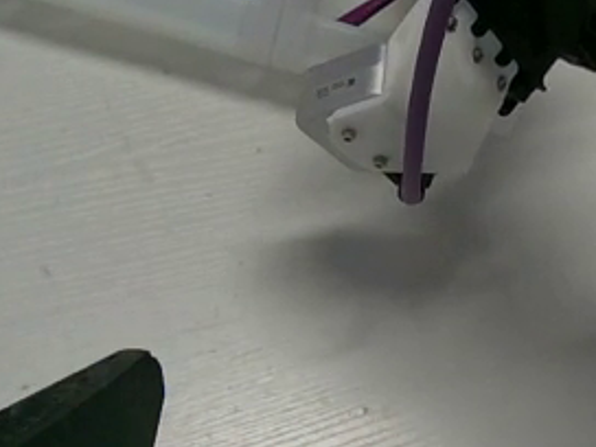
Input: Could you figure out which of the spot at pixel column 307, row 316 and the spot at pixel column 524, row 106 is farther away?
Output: The spot at pixel column 524, row 106
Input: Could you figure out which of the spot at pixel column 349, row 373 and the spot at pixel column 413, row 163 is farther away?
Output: The spot at pixel column 349, row 373
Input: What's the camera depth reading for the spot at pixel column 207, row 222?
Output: 40.5 centimetres
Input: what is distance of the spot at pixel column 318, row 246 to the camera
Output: 40.4 centimetres
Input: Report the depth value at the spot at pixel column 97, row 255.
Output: 39.1 centimetres
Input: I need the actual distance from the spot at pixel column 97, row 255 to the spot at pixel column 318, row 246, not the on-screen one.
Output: 9.8 centimetres
